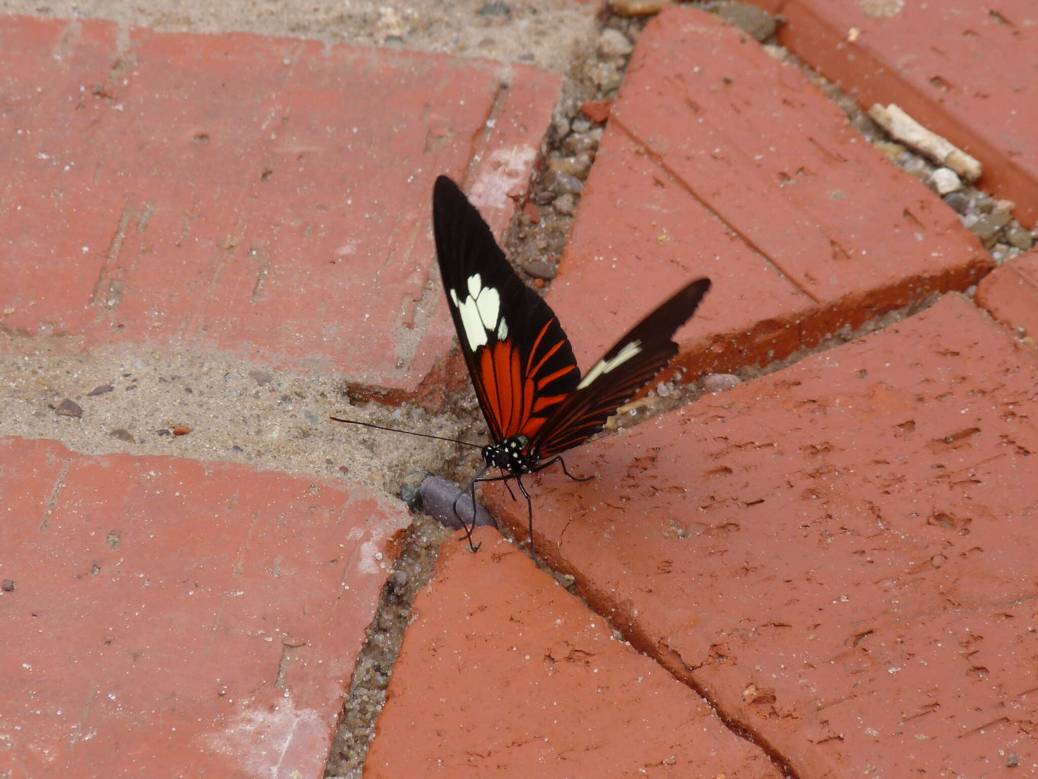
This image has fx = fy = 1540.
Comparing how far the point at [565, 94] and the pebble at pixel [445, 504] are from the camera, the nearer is the pebble at pixel [445, 504].
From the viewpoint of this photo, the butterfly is 30.4 centimetres away.
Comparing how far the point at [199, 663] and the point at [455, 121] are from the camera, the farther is the point at [455, 121].
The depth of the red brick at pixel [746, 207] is 32.9 centimetres.
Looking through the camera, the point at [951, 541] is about 28.6 centimetres away.
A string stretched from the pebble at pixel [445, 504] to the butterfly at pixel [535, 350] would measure 3.6 centimetres.
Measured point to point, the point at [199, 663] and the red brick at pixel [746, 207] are 14.8 centimetres apart.
